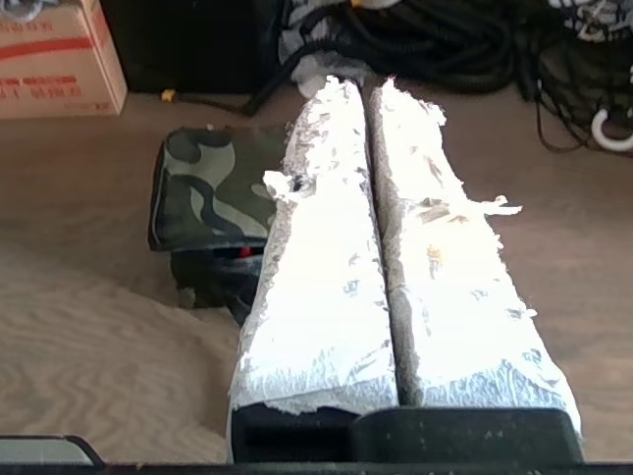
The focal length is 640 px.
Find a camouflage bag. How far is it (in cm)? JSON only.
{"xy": [213, 207], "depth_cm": 76.0}
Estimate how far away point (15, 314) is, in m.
0.876
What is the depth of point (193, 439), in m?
0.745
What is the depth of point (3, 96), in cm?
110.4
